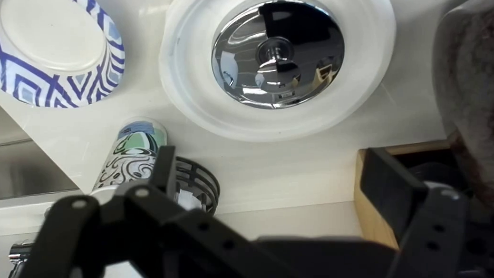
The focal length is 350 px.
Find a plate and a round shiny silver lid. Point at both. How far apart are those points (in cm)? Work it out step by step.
Plate: pixel (38, 37), depth ≈ 34.8 cm
Round shiny silver lid: pixel (278, 43), depth ≈ 34.0 cm
Difference across the image ≈ 23.8 cm
Depth difference = 34.8 - 34.0 = 0.8 cm
Total distance = √(difference across the image² + depth difference²) = √(23.8² + 0.8²) = 23.8 cm
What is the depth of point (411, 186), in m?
0.125
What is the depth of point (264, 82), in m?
0.375
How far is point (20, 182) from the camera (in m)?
0.845
